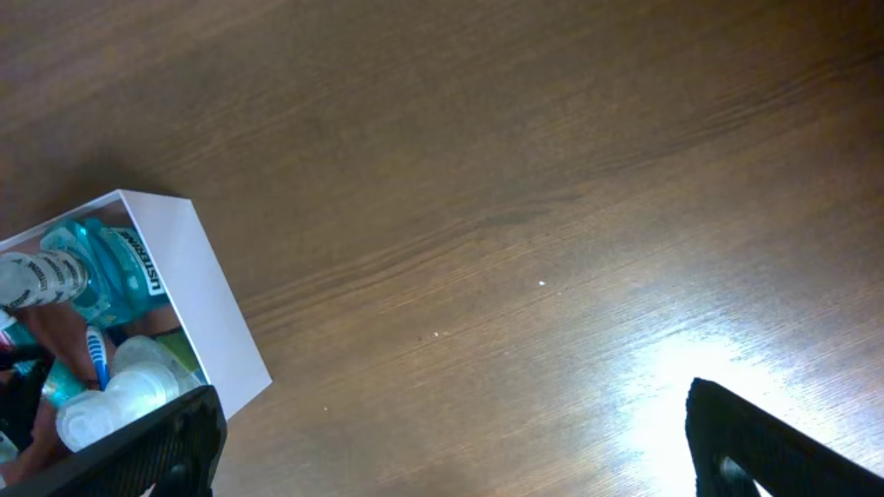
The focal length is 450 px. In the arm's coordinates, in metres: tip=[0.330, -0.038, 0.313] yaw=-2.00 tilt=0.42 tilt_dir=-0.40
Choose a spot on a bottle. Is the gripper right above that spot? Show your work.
Bottle: at (93, 269)
Spot straight below the gripper: (443, 282)
Offset right in the image ≈ -0.225 m
Offset up in the image ≈ 0.017 m
Image right, in the arm's axes = (cos(yaw), sin(yaw)) = (cos(-2.00), sin(-2.00)) = (-0.416, -0.909)
Image up, in the arm's axes = (-sin(yaw), cos(yaw)) = (0.909, -0.416)
Move = offset right · image right + offset up · image up = -0.225 · (-0.416, -0.909) + 0.017 · (0.909, -0.416) = (0.109, 0.197) m
New position = tip + move = (0.330, -0.038) + (0.109, 0.197) = (0.439, 0.159) m
Length of the move = √(0.109² + 0.197²) = 0.225 m
Lined up (within 0.02 m)? 0.225 ≥ 0.02, so no
